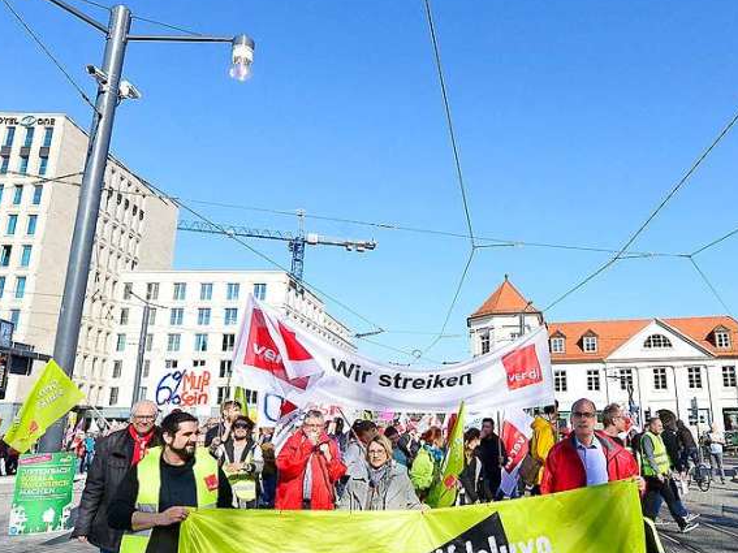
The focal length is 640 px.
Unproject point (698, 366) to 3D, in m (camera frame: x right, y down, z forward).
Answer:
(32.99, 9.06, 59.75)

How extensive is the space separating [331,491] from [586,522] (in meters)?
2.83

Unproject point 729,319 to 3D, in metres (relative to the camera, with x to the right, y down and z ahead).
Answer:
(40.49, 4.91, 66.49)

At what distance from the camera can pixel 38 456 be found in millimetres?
10063

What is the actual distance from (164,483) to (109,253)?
245 feet

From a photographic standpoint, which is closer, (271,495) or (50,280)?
(271,495)

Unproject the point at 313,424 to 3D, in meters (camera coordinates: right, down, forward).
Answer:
(-0.54, 1.58, 6.94)

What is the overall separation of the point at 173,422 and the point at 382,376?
4.69 metres

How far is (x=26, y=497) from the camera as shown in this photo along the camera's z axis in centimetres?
1055

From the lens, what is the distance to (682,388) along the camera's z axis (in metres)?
59.2

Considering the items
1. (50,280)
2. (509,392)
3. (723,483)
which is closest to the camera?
(509,392)

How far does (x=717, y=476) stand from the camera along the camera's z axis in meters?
20.8

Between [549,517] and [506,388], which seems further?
[506,388]

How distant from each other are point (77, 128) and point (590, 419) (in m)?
76.8

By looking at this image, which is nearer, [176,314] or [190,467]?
[190,467]

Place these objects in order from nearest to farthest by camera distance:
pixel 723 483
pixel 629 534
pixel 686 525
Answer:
pixel 629 534, pixel 686 525, pixel 723 483

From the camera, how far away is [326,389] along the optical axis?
868 cm

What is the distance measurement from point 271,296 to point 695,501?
207 feet

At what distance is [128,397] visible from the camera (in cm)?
7470

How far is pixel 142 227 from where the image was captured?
3219 inches

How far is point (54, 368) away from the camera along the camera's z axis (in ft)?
29.4

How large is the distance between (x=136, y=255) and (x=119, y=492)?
79.9 metres

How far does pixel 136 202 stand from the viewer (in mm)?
79669
